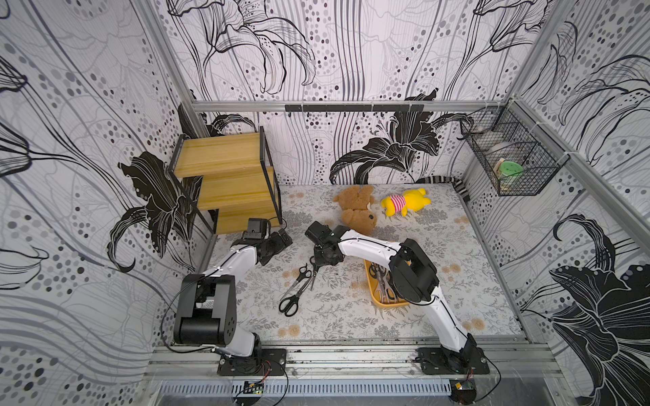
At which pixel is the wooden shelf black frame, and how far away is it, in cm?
(238, 192), 98.8 cm
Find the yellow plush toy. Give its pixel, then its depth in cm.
(391, 205), 107.3 cm
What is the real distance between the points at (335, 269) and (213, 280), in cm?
53.2
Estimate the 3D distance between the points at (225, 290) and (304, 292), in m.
0.47
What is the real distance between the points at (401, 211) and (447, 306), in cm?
52.1
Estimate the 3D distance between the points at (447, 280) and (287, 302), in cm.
59.1
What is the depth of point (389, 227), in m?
1.07
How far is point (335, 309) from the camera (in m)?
0.86
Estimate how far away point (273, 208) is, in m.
0.98
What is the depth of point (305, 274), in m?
0.94
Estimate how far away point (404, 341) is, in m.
0.81
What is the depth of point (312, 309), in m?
0.86
